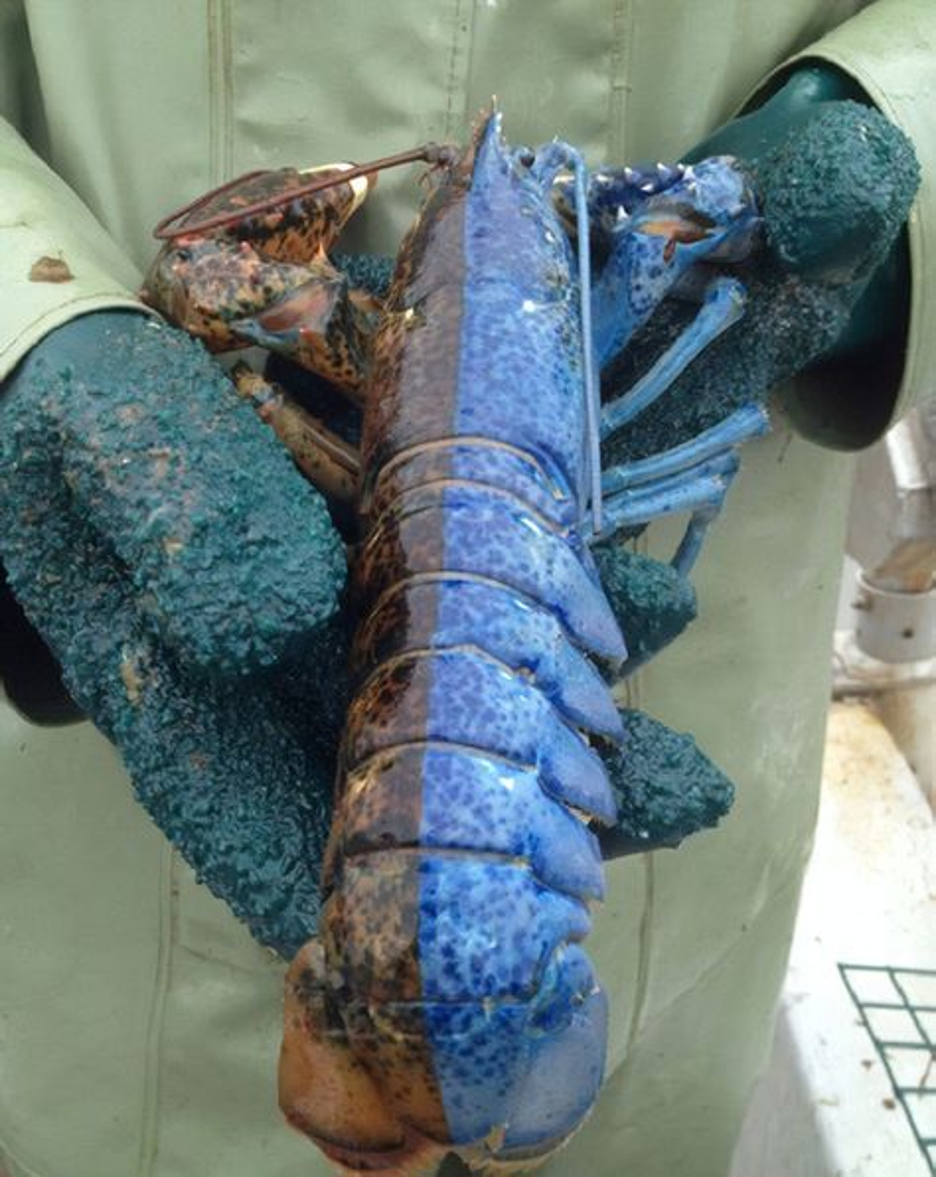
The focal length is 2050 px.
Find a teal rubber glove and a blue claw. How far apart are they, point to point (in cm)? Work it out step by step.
Teal rubber glove: at (798, 271), depth ≈ 52.2 cm
Blue claw: at (670, 247), depth ≈ 53.3 cm
Difference across the image ≈ 3.3 cm
Depth difference = 53.3 − 52.2 = 1.1 cm
Distance = √(difference across the image² + depth difference²) = √(3.3² + 1.1²) = 3.5 cm
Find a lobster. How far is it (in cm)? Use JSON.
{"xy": [492, 648], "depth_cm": 47.4}
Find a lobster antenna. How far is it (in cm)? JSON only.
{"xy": [589, 346], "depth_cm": 53.0}
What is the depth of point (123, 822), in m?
0.570
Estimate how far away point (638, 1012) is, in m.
0.629
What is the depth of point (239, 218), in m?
0.516
